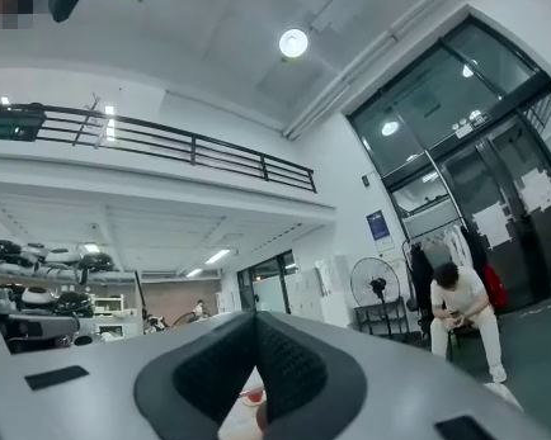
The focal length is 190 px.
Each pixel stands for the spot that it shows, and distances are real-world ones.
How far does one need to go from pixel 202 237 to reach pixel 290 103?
4403 mm

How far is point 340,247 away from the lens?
3.845 meters

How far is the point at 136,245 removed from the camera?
11.798 ft

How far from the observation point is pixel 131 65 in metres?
2.438

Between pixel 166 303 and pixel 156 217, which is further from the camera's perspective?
pixel 166 303

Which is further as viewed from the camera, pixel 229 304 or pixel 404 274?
pixel 229 304

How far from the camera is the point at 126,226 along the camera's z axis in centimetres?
280.0

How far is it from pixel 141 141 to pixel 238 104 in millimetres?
2511

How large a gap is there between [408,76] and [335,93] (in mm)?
1661

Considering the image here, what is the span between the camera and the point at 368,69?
3396mm

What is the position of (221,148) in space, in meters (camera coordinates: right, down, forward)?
(-0.939, -1.262, 3.160)

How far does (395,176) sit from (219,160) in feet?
10.624

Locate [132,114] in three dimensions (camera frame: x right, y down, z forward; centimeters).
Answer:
(-284.9, -215.3, 294.1)

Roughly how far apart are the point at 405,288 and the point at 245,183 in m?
3.070

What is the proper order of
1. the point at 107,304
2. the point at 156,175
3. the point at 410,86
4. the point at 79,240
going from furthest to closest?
1. the point at 107,304
2. the point at 410,86
3. the point at 79,240
4. the point at 156,175

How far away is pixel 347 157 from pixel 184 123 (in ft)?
10.911

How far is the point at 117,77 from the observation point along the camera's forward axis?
7.997 ft

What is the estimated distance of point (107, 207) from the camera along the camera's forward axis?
2.206 meters

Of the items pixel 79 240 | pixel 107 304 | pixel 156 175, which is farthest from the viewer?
pixel 107 304

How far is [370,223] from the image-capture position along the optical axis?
342.2 centimetres

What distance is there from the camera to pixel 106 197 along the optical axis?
1613mm

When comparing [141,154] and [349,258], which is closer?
[141,154]

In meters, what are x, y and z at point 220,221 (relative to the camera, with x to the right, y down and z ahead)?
(-1.010, 0.027, 3.403)
